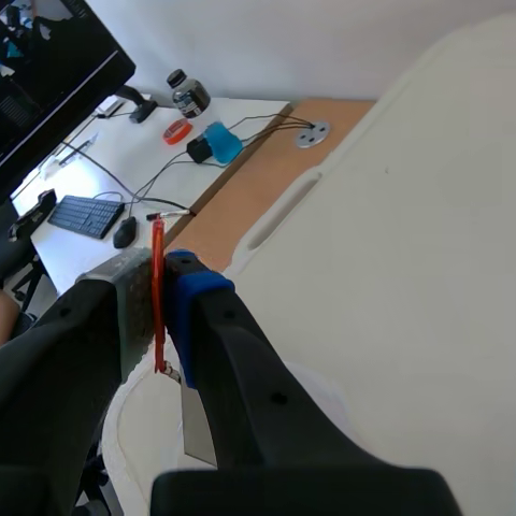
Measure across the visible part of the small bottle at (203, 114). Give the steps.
Physical size ~ 22.3 cm
Opposite edges: (173, 73), (235, 157)
Size in pixels = sqrt((235 - 173)**2 + (157 - 73)**2) = 104 px
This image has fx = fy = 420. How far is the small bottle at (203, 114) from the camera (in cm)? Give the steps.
Distance from the camera = focal length * physical size / size in pixels = 420 * 22.3 / 104 = 90.1 cm
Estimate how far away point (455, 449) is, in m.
0.223
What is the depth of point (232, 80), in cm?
111.4
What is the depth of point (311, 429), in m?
0.061
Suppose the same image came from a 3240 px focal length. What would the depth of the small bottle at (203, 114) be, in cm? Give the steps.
Distance from the camera = focal length * physical size / size in pixels = 3240 * 22.3 / 104 = 694.7 cm
